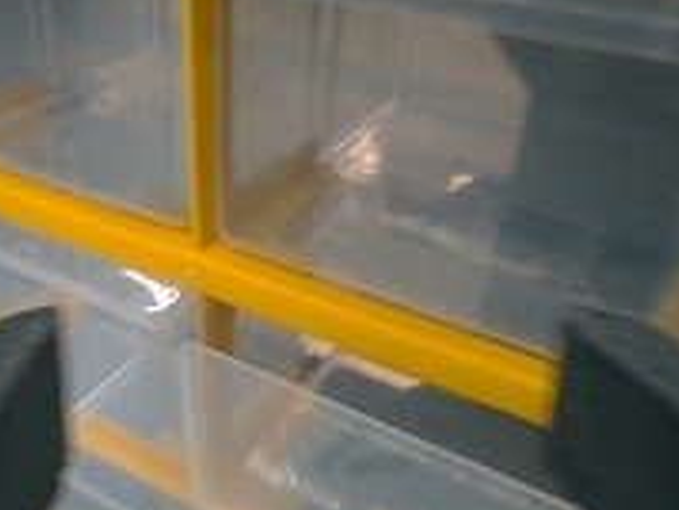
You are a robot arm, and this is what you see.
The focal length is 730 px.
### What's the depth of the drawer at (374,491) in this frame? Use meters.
0.185

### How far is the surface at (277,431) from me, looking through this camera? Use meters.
0.191

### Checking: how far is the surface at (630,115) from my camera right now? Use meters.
0.135

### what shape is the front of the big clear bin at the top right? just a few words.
roughly rectangular

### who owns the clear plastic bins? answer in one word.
unknown

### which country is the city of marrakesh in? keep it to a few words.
it's in morocco

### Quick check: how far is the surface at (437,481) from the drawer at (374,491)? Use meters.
0.020

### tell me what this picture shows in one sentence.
a blurry close-up of clear plastic bins or drawers in a yellow frame, with dark gripper fingers at the left and right edges.

